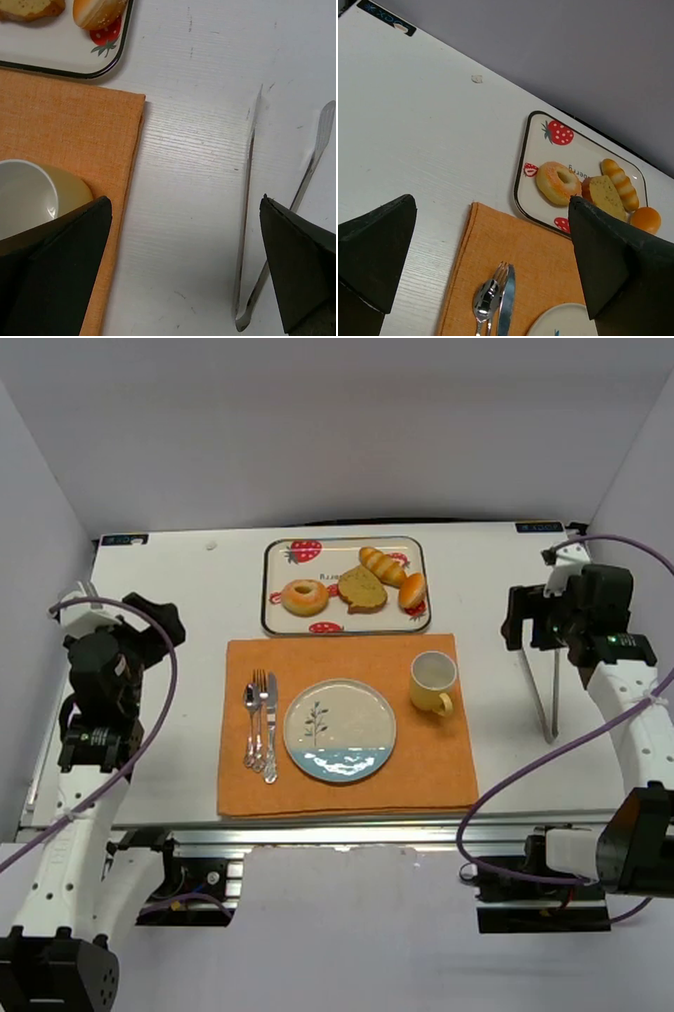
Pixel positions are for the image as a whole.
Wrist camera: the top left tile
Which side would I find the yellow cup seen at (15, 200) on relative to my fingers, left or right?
Left, no doubt.
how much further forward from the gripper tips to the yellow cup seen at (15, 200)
About 0.060m, forward only.
